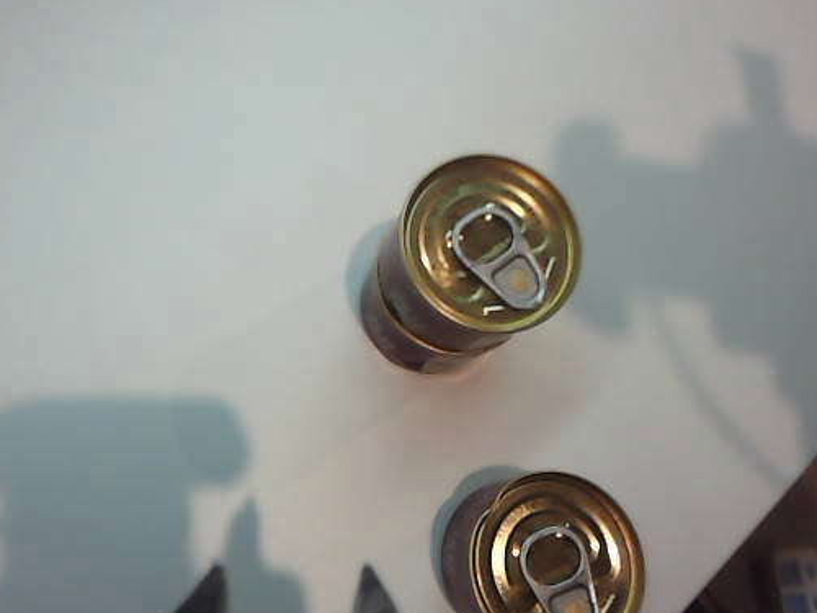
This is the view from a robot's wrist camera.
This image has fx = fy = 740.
Measured at the fingertips, my distance to the can at x=541, y=550 is 5.8 inches.
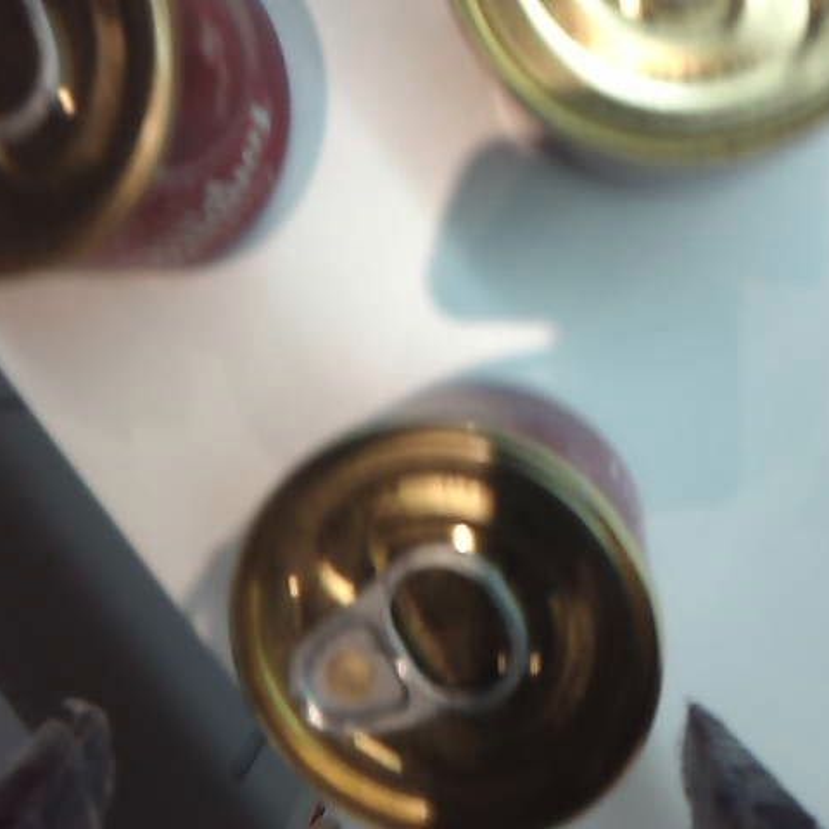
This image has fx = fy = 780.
Measured at the fingertips, my distance to the can at x=448, y=639 is 0.4 inches.
